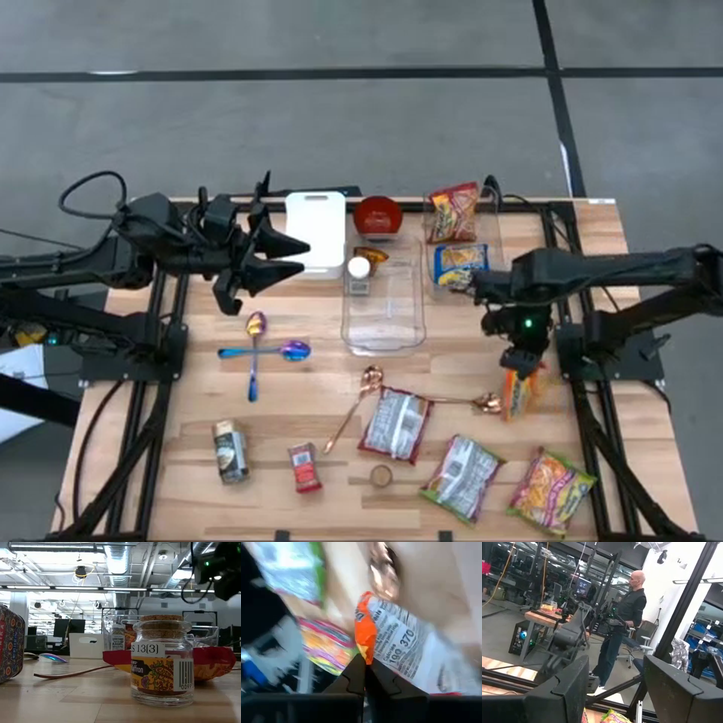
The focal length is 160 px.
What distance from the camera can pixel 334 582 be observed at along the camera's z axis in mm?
243

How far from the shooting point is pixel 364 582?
0.712 feet

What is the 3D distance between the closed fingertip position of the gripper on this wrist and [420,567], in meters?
0.123

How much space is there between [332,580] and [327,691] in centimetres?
21.0

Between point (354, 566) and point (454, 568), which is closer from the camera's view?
point (454, 568)

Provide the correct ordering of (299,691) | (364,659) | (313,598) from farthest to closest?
(299,691) → (313,598) → (364,659)

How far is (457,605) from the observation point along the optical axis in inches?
6.98

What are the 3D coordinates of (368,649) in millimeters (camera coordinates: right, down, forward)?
(4, 10, 90)

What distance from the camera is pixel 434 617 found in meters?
0.197

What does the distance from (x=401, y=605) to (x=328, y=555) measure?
0.395 ft

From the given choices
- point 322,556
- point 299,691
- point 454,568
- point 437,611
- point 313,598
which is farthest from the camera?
point 299,691

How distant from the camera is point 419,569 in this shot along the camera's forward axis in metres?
0.176

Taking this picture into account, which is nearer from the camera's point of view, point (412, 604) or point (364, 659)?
point (364, 659)

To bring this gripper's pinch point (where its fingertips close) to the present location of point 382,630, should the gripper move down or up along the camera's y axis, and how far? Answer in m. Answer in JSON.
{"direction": "up", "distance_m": 0.020}

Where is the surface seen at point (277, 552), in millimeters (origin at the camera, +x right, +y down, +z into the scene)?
(-116, -110, 215)

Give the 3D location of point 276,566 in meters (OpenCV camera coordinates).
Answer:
(-0.125, -0.097, 0.229)

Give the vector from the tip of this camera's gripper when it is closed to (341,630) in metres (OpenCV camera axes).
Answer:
(-0.037, -0.022, 0.169)

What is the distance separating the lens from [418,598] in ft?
0.637

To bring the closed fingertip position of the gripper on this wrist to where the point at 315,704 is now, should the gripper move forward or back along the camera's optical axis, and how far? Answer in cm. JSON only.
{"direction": "back", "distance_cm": 7.5}

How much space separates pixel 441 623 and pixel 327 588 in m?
0.171

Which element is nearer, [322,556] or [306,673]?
[322,556]

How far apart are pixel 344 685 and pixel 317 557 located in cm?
19.4

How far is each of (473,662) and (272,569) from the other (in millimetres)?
302

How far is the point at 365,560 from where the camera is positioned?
200 millimetres

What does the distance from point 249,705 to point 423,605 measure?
19.4 centimetres

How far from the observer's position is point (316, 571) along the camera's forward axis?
0.217 meters

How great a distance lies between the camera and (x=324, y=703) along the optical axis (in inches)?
1.36
